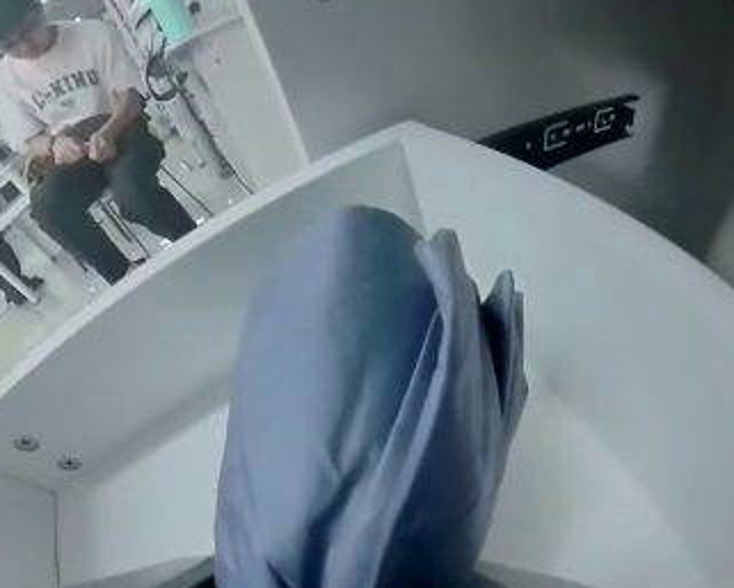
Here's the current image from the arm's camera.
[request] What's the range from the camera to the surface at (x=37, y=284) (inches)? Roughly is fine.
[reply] The surface at (x=37, y=284) sits about 82 in away.
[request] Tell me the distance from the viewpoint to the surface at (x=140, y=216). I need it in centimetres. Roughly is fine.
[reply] Estimated at 102 cm.
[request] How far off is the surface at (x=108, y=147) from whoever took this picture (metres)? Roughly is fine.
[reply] I'd say 0.94 m.
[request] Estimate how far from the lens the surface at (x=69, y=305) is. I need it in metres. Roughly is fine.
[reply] Around 1.65 m.
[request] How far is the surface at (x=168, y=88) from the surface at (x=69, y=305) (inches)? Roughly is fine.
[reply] 60 in or so.
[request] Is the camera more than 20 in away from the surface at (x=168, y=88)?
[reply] yep
